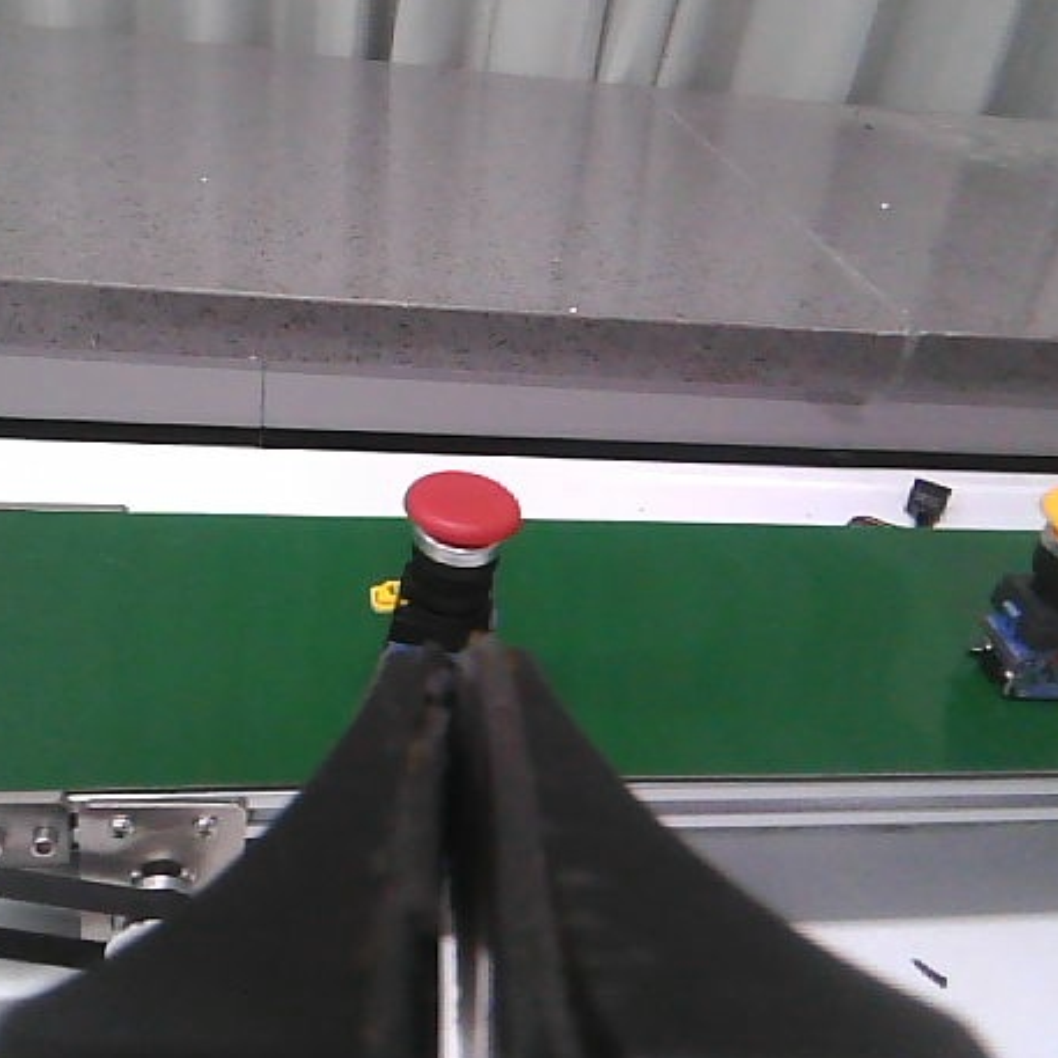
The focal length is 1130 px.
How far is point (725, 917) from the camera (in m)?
0.069
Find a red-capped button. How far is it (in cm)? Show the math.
Location: (464, 510)
Endpoints: (406, 509), (519, 509)
Size in pixels = 519 - 406 = 113 px
Actual size ≈ 3.7 cm
Distance = focal length · actual size / size in pixels = 1130 · 3.7 / 113 = 37.0 cm
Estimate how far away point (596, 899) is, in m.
0.071
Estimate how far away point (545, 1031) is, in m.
0.066
